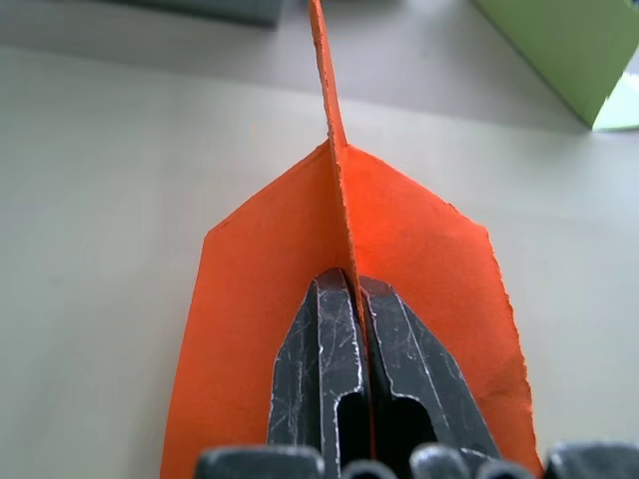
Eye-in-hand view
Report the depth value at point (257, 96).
189 mm
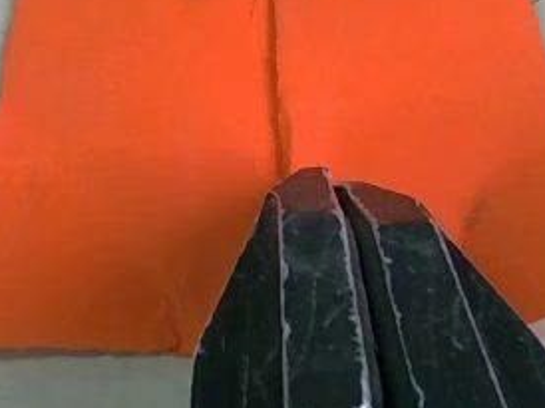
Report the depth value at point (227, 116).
114 mm
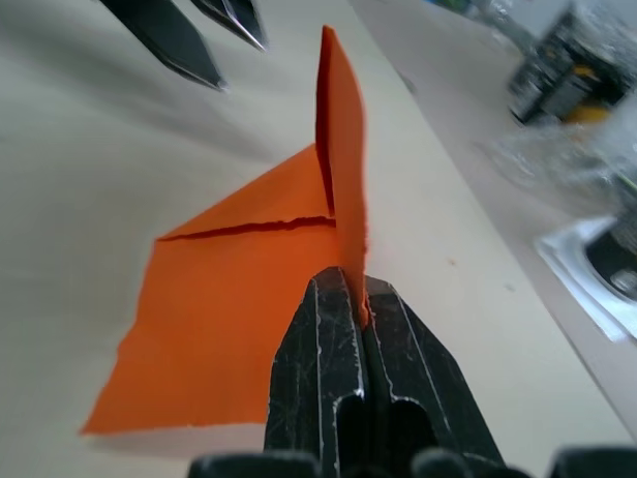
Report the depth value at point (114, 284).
143 mm
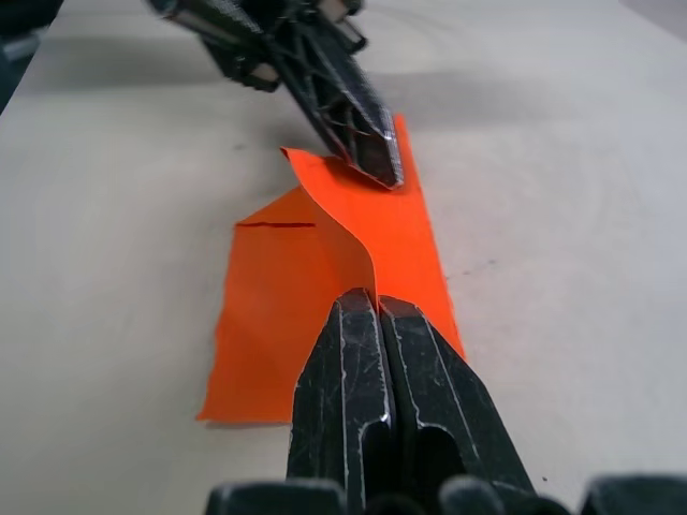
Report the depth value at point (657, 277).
144 mm
